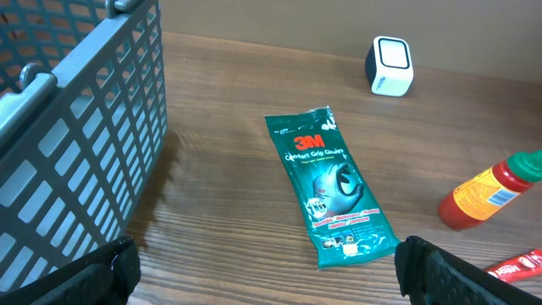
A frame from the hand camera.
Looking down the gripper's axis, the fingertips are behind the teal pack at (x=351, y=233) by two hundred thirty-two millimetres.
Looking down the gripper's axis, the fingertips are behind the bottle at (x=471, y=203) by two hundred fifty-six millimetres.
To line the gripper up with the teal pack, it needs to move one hundred thirteen millimetres to the right.
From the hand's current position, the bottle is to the right.
